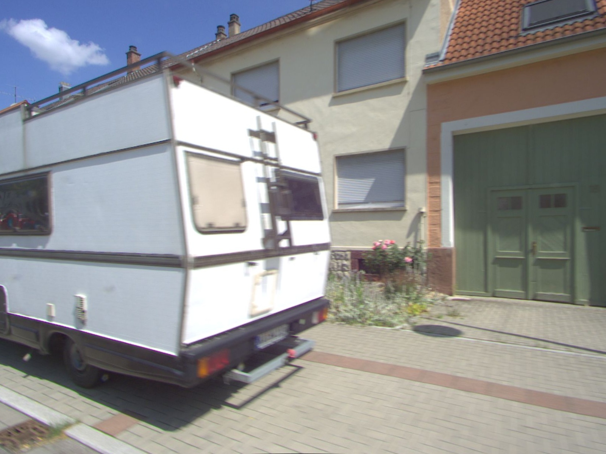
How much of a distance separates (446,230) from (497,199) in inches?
45.4

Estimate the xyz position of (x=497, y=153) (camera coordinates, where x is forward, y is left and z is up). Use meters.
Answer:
(7.87, -4.05, 1.47)

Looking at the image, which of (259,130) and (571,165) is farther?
(571,165)

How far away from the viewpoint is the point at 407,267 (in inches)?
286

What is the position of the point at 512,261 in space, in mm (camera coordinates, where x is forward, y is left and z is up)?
(7713, -4304, -694)

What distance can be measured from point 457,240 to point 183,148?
710 cm

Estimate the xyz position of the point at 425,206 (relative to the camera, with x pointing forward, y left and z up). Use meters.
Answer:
(8.41, -2.75, 0.45)

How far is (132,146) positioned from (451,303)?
6597mm

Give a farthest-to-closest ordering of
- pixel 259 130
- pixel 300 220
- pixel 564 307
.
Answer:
1. pixel 564 307
2. pixel 300 220
3. pixel 259 130

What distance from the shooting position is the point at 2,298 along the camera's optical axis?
13.0 ft

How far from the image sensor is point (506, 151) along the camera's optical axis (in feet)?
25.5

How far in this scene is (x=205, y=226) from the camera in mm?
2651

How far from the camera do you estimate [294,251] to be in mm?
3336

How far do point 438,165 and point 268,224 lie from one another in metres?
6.06

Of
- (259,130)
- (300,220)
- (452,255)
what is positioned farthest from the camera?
(452,255)

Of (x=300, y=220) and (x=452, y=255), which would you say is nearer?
(x=300, y=220)

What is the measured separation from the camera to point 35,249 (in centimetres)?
357

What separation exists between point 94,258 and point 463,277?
738 cm

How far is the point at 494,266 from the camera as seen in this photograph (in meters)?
7.88

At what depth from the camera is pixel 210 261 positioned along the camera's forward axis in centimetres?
264

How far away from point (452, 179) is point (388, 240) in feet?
6.28

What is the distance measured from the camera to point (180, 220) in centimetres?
255

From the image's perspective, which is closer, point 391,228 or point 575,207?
point 575,207
